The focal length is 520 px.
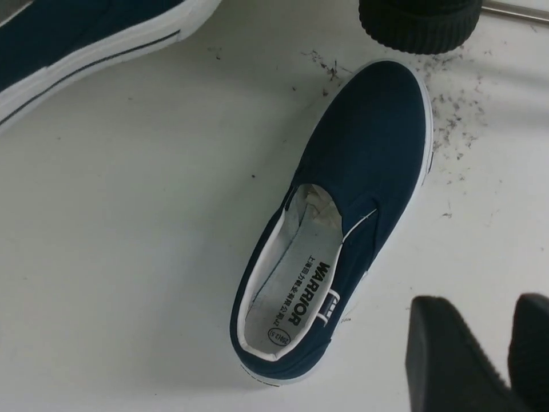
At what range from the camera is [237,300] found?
342 mm

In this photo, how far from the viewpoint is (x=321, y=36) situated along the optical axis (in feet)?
1.632

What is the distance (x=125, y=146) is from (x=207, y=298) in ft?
0.525

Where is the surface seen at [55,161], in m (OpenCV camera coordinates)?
(-0.196, -0.040, 0.465)

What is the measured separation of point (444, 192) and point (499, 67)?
13.5 cm

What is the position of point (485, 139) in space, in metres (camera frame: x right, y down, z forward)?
(0.180, -0.057, 0.447)

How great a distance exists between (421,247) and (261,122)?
0.578 ft

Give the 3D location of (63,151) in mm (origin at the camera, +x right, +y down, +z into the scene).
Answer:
(-190, -49, 469)

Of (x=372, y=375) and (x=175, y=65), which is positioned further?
(x=175, y=65)

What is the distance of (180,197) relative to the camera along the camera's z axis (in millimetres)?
444

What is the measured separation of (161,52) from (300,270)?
25.9 cm

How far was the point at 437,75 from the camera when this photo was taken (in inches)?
18.62

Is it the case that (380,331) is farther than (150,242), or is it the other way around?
(150,242)

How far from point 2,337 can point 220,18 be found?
13.65 inches

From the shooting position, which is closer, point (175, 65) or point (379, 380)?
point (379, 380)

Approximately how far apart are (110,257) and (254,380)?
0.155 metres

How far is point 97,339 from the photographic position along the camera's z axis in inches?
15.89

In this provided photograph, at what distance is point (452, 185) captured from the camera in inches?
17.06

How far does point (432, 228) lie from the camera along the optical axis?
421 millimetres

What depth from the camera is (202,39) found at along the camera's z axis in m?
0.506

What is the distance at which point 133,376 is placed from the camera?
0.392m

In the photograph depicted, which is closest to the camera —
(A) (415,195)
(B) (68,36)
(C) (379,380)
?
(B) (68,36)

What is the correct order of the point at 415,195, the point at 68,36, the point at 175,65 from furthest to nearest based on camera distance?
the point at 175,65 > the point at 415,195 > the point at 68,36
